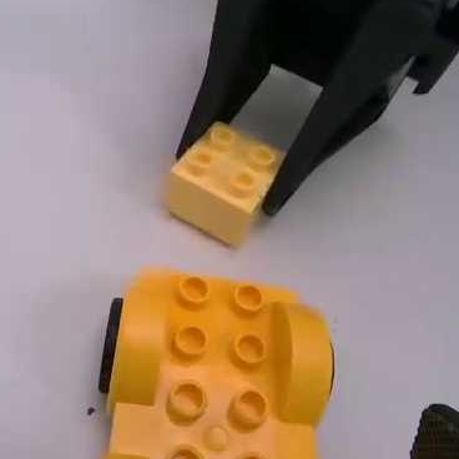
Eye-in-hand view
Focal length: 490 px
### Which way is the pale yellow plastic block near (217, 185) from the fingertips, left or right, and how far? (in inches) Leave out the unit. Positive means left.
-0.5

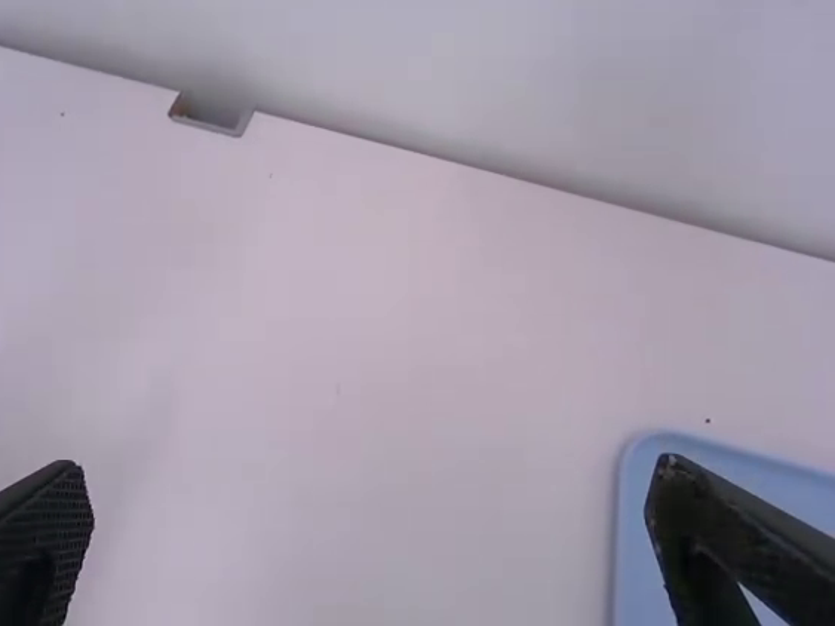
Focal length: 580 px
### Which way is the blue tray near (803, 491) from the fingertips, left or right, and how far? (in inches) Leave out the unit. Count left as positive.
-11.1

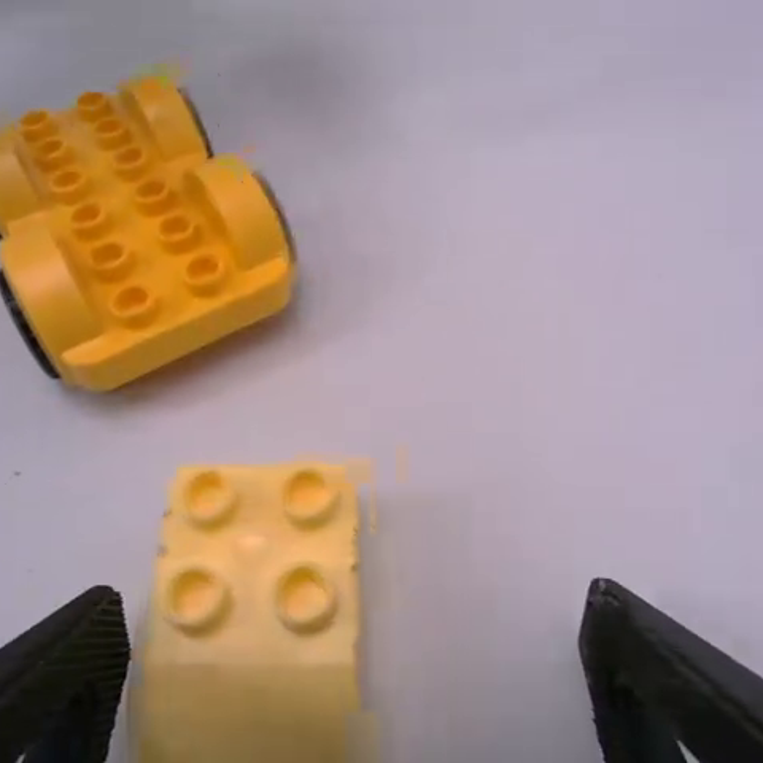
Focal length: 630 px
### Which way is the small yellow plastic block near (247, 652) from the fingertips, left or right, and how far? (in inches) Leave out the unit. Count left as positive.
0.6

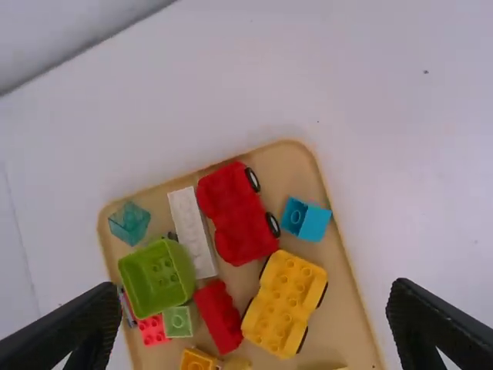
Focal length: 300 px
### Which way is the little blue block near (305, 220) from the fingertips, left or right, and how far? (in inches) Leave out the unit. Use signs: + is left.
-1.8

